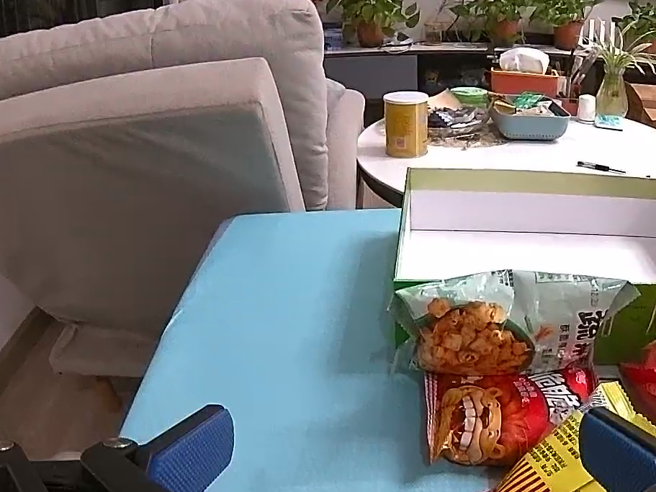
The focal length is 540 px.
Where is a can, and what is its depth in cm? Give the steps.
Location: (405, 109)
Edge pixels: (405, 91), (405, 157)
Span in pixels = 157 - 91 = 66 px
Actual span ≈ 12.5 cm
Depth = focal length * actual span / span in pixels = 540 * 12.5 / 66 = 102.3 cm
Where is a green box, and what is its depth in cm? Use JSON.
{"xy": [645, 233], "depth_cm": 51.5}
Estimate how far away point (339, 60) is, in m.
2.22
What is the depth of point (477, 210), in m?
0.51
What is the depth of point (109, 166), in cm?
51.5
